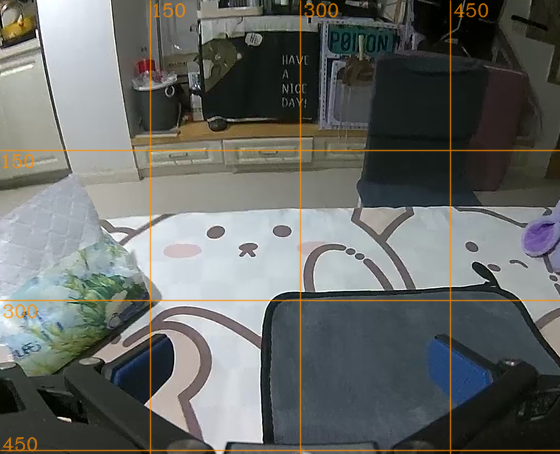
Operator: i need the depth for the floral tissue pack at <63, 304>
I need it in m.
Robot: Close to 0.3 m.
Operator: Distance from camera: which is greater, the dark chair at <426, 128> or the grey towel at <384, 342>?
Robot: It's the dark chair.
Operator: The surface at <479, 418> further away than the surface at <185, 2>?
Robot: No.
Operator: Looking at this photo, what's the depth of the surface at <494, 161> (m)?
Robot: Approximately 1.8 m.
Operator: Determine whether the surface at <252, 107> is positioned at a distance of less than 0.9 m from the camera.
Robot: No.
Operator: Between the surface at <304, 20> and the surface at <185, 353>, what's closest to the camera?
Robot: The surface at <185, 353>, I think.
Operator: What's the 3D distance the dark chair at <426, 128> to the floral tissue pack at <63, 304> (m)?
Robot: 1.1 m or so.
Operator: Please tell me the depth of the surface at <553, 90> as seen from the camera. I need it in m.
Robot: The depth is 1.8 m.
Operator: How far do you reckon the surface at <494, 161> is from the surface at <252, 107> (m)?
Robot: About 1.3 m, straight-line.
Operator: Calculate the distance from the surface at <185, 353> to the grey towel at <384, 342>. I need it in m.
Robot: Best guess: 0.2 m.
